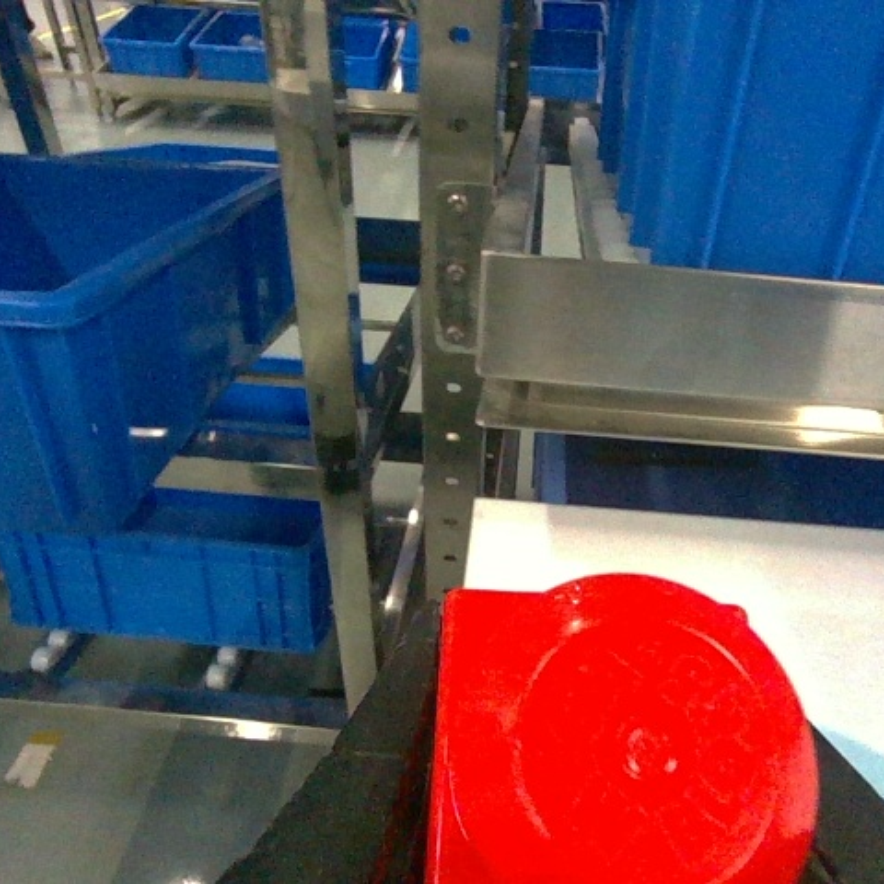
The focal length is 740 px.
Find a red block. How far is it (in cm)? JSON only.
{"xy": [619, 737], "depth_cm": 6.4}
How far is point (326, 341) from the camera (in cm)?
52.1
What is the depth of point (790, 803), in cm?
6.1
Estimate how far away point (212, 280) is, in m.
0.620
